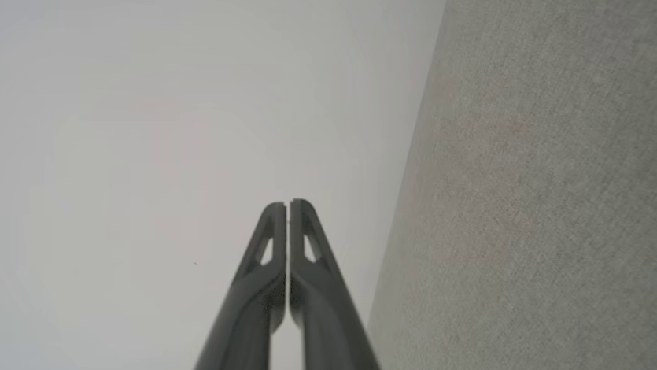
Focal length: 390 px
How far off is the point at (588, 228) from whoever took this picture?
(1) 11 centimeters
(2) 7 centimeters
(3) 19 centimeters
(4) 4 centimeters
=> (3) 19 centimeters
How far off is the point at (550, 219) from whoever took this picture?
(1) 12 centimeters
(2) 22 centimeters
(3) 73 centimeters
(4) 40 centimeters
=> (2) 22 centimeters
How far off is the point at (505, 353) from whoever took this picture?
(1) 26 centimeters
(2) 16 centimeters
=> (1) 26 centimeters
How far off is the point at (452, 301) from whoever took this picture?
(1) 33 centimeters
(2) 85 centimeters
(3) 53 centimeters
(4) 136 centimeters
=> (1) 33 centimeters
